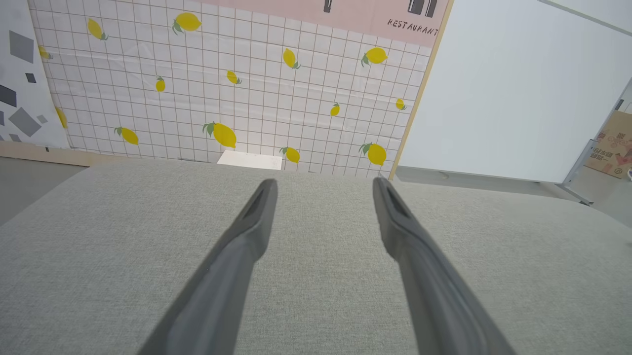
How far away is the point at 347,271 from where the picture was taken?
253mm

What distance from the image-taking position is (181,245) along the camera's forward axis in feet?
0.84

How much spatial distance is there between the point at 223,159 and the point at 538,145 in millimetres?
1527

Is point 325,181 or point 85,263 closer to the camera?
point 85,263

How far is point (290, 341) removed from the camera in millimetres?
189

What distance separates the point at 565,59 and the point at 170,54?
158.8cm

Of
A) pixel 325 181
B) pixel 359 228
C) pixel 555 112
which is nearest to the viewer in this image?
pixel 359 228

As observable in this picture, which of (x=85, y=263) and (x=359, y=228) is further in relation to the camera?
(x=359, y=228)

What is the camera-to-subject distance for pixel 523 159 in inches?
49.12

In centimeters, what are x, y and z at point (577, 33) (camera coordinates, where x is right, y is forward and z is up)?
(111.7, 95.6, 57.6)

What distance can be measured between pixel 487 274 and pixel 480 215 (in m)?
0.14

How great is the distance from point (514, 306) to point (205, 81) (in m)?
0.91

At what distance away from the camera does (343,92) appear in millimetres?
848

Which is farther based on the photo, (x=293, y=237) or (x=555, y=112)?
(x=555, y=112)

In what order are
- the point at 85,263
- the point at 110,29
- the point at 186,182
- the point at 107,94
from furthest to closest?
the point at 107,94, the point at 110,29, the point at 186,182, the point at 85,263

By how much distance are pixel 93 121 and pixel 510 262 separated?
1.21 metres

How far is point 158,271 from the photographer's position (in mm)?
226

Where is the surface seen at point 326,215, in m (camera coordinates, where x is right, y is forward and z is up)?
(0.014, 0.330, -0.065)

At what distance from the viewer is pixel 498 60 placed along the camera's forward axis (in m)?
0.99

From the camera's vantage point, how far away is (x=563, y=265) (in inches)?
12.27

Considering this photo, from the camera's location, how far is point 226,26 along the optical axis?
72.5cm

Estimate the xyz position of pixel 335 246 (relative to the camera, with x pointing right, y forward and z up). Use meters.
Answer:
(0.023, 0.282, -0.092)

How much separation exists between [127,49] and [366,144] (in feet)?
2.83
